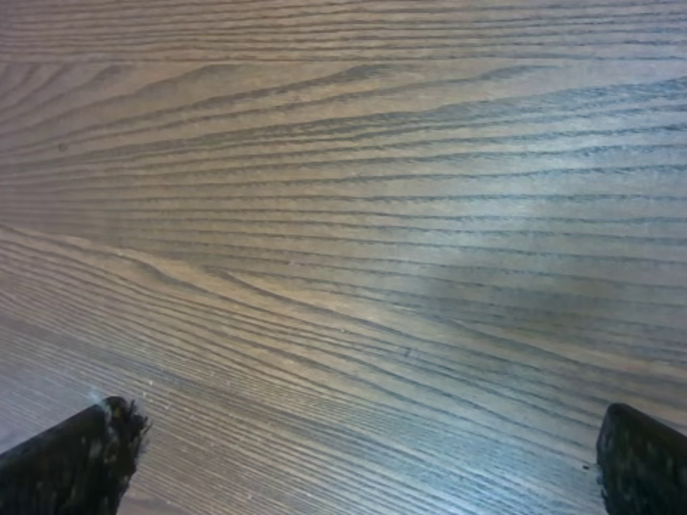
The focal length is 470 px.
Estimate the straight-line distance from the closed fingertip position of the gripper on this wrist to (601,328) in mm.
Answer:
144

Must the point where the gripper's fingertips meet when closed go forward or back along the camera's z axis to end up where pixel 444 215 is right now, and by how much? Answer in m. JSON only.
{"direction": "forward", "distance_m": 0.126}

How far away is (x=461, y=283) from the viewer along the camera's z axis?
21.9 centimetres

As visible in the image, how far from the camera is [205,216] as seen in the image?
0.939 ft

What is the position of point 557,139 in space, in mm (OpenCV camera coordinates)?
(93, -51, 196)

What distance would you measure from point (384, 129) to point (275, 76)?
0.238 ft

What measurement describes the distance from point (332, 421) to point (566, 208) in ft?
0.53

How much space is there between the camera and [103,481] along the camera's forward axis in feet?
0.29

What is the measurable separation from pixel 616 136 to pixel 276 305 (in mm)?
188

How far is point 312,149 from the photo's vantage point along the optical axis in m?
0.25

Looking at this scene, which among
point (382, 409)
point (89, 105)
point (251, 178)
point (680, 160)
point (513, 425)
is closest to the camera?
point (680, 160)

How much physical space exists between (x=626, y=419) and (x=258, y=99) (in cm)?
23.9

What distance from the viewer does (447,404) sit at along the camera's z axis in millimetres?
226

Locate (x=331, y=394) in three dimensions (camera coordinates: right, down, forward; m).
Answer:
(-0.006, 0.075, 0.255)

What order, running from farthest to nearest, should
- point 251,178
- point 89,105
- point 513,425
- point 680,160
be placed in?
point 89,105, point 251,178, point 513,425, point 680,160

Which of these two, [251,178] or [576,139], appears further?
[251,178]

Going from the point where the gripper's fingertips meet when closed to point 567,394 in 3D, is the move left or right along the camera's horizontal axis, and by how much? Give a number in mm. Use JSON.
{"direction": "right", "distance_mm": 94}

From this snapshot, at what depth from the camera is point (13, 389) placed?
0.38 metres

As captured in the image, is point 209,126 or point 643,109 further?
point 209,126

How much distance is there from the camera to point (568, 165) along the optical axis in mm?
194

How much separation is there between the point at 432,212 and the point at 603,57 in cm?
9.7

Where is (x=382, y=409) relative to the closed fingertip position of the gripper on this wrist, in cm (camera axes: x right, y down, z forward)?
(1.5, 4.5, 14.7)

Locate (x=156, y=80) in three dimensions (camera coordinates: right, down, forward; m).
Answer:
(-0.116, -0.111, 0.297)

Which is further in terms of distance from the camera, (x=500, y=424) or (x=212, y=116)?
(x=212, y=116)

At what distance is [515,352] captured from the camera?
209mm

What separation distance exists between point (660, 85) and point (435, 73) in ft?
0.31

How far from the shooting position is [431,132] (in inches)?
8.68
